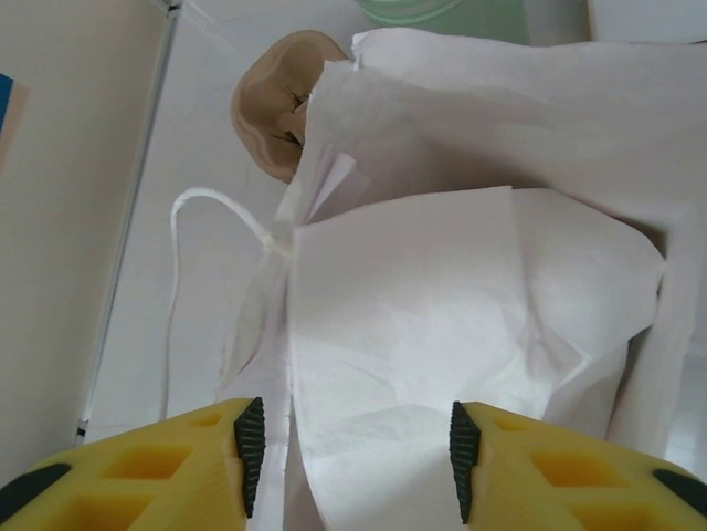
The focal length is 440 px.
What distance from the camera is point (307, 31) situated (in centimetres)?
33.5

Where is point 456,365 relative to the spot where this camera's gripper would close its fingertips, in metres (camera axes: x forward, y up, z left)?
(0.077, -0.006, -0.040)

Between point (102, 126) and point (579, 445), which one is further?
point (102, 126)

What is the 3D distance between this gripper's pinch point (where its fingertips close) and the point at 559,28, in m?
0.394

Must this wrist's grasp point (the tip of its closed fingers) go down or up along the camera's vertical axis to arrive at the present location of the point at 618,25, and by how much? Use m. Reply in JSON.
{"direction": "up", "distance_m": 0.199}

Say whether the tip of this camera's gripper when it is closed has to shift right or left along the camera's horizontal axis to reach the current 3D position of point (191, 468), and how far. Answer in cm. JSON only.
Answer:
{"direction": "left", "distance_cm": 2.5}

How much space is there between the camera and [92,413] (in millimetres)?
540

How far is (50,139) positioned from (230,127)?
0.241m

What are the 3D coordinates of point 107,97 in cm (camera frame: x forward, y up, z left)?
(60.6, 23.6, 34.4)

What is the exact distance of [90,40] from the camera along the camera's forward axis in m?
0.577

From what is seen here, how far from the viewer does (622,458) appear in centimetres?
6.7

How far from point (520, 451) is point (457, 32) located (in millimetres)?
282

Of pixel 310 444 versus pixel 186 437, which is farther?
pixel 310 444

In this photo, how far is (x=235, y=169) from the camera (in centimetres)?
49.8

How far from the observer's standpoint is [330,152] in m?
0.139

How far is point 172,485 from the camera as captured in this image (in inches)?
2.35

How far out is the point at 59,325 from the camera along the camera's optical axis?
57.5 centimetres

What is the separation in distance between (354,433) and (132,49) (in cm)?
68.2

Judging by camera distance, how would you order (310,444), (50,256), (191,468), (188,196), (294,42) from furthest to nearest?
(50,256) → (188,196) → (294,42) → (310,444) → (191,468)

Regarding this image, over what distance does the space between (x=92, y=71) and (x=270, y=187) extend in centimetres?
33.9

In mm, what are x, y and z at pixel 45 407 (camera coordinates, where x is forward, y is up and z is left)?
(570, -188, 406)

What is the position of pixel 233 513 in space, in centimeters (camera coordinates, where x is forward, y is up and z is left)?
(7.5, -4.3, 2.0)

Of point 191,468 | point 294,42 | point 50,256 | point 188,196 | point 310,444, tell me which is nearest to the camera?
point 191,468

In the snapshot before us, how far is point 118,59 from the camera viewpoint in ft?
2.018

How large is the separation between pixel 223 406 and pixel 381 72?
0.105 metres

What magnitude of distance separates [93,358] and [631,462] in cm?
67.8

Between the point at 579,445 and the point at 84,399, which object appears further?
the point at 84,399
